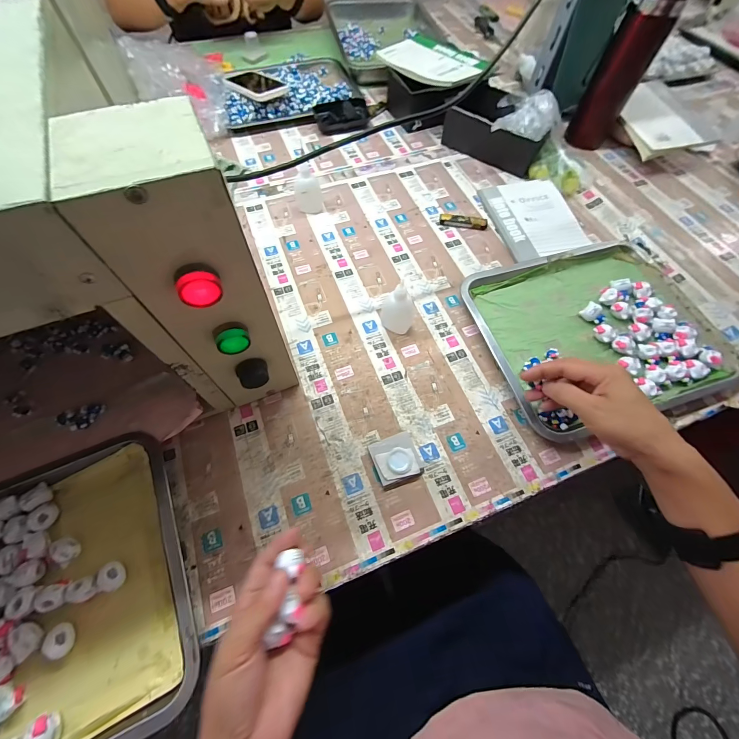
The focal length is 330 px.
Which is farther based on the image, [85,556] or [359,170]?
[359,170]

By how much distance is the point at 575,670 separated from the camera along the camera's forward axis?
1.243 ft

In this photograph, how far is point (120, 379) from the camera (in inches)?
15.94

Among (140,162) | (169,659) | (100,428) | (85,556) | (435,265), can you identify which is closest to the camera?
(140,162)

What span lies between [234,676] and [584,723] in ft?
1.11

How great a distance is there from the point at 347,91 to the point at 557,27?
39.2 cm

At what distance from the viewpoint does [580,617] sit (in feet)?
2.82

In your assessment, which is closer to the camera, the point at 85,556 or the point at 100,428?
the point at 85,556

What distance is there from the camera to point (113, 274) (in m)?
0.20

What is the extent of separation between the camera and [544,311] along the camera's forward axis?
0.49 meters

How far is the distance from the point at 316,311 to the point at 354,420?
0.17 metres

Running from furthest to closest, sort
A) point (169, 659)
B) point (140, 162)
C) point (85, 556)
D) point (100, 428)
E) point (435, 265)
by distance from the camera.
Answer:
point (435, 265), point (100, 428), point (85, 556), point (169, 659), point (140, 162)

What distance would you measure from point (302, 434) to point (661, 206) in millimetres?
692

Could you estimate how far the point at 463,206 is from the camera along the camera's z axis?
0.59 meters

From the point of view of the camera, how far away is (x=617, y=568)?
2.947 ft

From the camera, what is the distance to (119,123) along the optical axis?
19.2cm

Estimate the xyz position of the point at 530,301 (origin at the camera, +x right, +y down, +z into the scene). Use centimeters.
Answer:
(24.0, -10.2, 49.6)

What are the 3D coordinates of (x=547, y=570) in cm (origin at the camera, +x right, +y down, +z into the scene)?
(49.8, 55.9, 92.7)

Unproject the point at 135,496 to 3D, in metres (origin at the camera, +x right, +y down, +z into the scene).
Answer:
(-0.252, 0.137, 0.358)

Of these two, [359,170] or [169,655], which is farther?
[359,170]

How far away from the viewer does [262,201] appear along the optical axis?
0.58 metres

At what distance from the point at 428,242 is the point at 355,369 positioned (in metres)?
0.26

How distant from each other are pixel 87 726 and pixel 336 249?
0.58 metres
